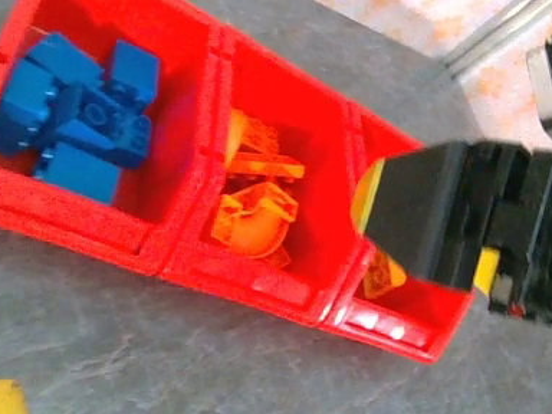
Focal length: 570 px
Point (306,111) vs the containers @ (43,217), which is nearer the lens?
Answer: the containers @ (43,217)
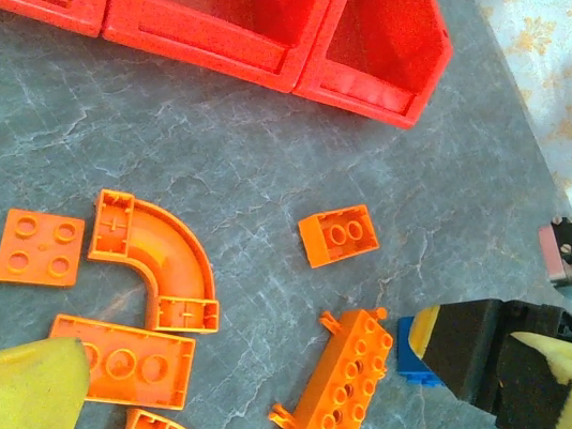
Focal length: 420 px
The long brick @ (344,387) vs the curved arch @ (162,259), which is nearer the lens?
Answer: the curved arch
